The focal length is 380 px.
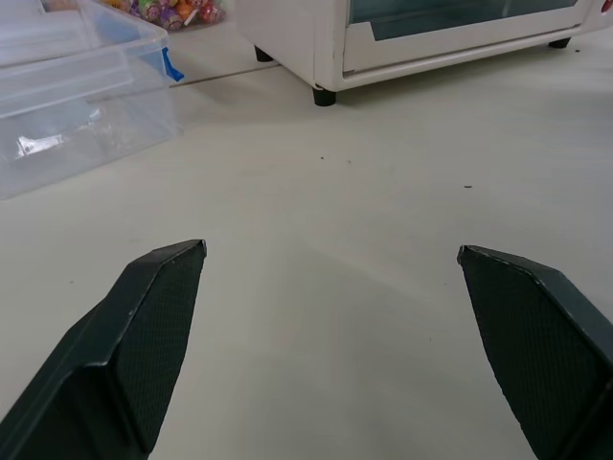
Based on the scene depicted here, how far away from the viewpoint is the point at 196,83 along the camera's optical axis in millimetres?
377

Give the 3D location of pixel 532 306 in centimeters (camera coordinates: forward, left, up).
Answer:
(7.1, -4.3, -1.4)

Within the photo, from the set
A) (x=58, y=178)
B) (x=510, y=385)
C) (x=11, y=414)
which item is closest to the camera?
(x=11, y=414)

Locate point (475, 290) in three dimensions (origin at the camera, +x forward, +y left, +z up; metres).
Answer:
(0.094, -0.042, -0.015)

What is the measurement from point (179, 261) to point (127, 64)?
232 millimetres

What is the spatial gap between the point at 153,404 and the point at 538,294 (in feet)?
0.24

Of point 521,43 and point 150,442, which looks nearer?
point 150,442

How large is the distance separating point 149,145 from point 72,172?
2.33 inches

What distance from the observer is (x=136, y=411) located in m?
0.06

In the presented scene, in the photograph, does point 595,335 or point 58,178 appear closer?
point 595,335

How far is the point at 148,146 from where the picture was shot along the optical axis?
299mm

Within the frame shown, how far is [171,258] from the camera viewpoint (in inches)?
3.12

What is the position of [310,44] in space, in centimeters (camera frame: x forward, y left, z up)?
(29.9, -0.3, 14.9)

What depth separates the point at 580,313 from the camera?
64 millimetres

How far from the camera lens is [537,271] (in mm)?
74

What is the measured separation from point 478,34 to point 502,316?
33.0 centimetres

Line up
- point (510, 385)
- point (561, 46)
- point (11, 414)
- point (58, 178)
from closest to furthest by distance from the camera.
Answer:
point (11, 414)
point (510, 385)
point (58, 178)
point (561, 46)

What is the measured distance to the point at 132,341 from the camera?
0.201 ft

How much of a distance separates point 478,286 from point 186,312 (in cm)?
7.0

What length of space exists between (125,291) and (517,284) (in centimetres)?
7.6

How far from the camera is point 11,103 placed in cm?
22.8

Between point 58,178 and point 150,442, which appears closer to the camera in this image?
point 150,442

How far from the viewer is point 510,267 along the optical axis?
0.08 meters
